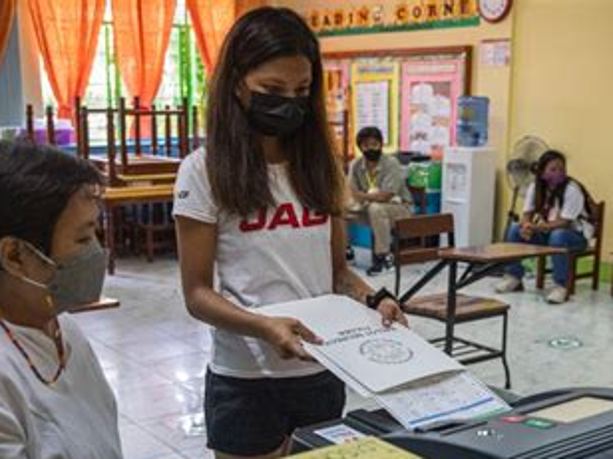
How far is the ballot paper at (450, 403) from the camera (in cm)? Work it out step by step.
Opposite edges: (374, 397), (510, 408)
Physical span ≈ 17.9 cm
Apparent span = sqrt((510 - 374)^2 + (408 - 397)^2) = 136 px
Focal length ≈ 850 px
Distance from the camera = focal length * physical span / apparent span = 850 * 17.9 / 136 = 111.9 cm
